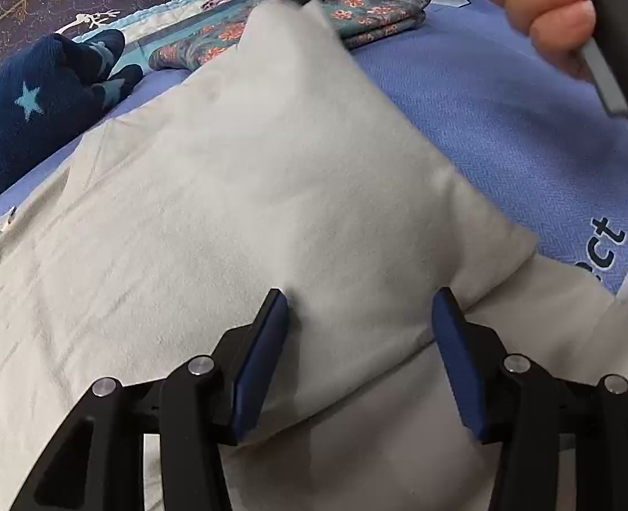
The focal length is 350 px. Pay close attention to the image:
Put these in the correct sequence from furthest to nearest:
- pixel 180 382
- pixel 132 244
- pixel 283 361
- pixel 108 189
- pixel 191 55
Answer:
pixel 191 55 > pixel 108 189 > pixel 132 244 > pixel 283 361 > pixel 180 382

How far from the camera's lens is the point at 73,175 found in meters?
0.169

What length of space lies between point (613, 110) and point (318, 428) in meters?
0.125

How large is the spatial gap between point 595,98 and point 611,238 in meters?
0.154

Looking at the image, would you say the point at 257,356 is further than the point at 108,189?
No

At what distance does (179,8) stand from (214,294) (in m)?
0.728

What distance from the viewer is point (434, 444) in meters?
0.083

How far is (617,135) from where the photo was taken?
152mm

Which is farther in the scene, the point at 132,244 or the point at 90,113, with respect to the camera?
the point at 90,113

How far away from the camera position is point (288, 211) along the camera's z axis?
4.81 inches

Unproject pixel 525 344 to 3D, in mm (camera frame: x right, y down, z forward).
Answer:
(63, 30, 92)

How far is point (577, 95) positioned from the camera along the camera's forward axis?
0.183 metres

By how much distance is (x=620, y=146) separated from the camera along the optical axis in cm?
14.6

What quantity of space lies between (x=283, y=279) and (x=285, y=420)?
0.045 metres

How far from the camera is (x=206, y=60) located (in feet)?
0.663

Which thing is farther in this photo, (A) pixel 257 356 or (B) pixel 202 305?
(B) pixel 202 305

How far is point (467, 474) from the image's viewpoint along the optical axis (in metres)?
0.076

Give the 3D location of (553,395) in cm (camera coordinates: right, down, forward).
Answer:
(5.0, 3.3, 5.9)

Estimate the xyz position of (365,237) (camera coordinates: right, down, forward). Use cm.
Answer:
(1.6, -0.6, 11.0)

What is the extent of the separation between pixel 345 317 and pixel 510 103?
6.79 inches

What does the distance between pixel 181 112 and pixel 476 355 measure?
0.625 ft

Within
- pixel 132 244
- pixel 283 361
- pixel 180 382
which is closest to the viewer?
pixel 180 382

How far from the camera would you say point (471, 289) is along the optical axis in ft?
0.345
